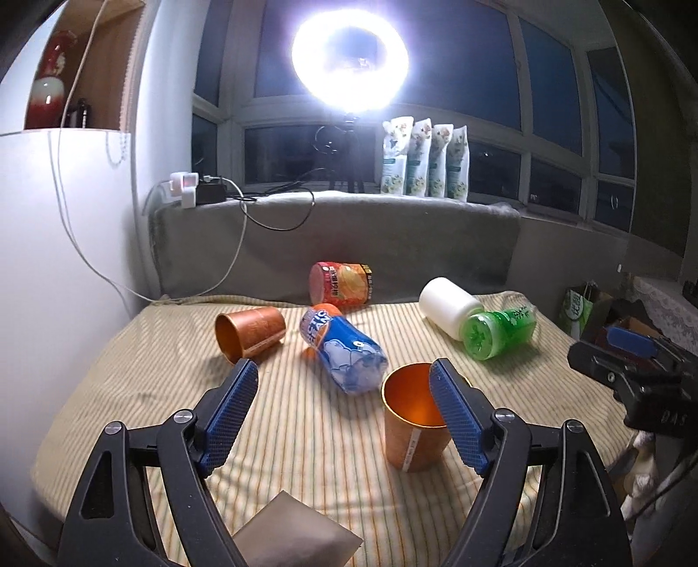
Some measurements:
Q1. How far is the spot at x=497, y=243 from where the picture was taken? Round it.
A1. 55 cm

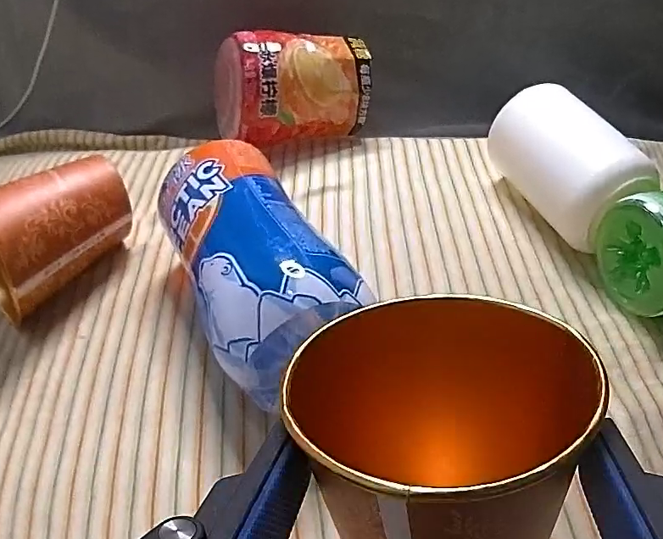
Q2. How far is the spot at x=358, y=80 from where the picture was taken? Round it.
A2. 34 cm

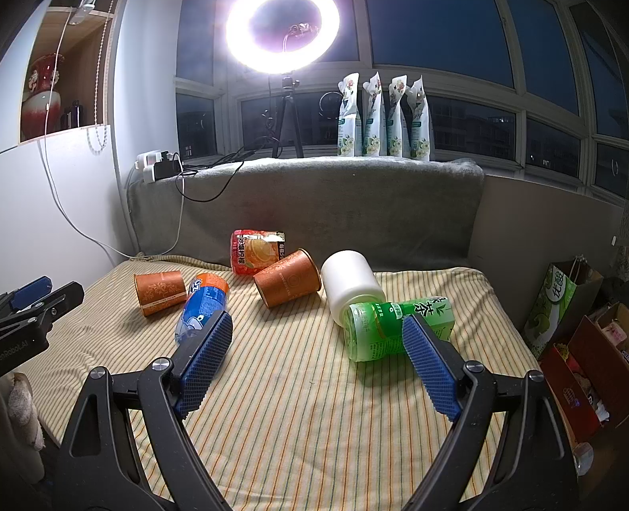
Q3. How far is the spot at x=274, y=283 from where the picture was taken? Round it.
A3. 34 cm

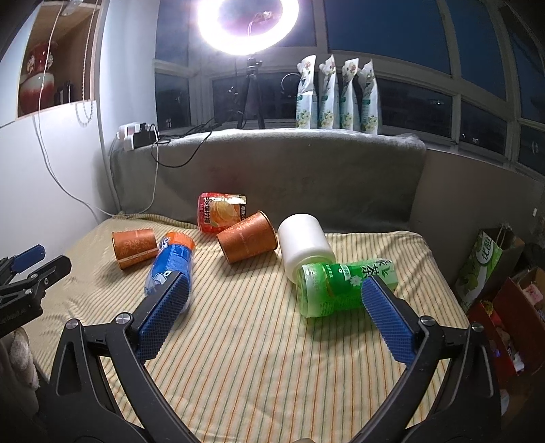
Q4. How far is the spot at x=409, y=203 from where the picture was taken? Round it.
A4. 41 cm

